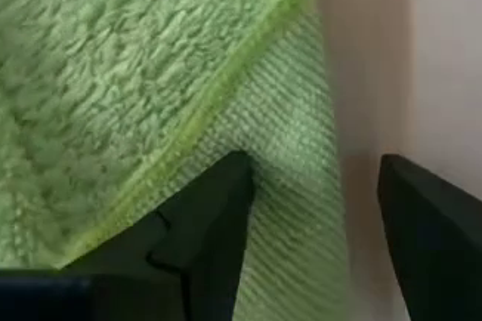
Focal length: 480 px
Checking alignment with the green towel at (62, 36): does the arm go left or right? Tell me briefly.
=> It's left for the green towel.
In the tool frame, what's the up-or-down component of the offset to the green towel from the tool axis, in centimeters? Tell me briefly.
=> Estimate: 3.2 centimetres up.
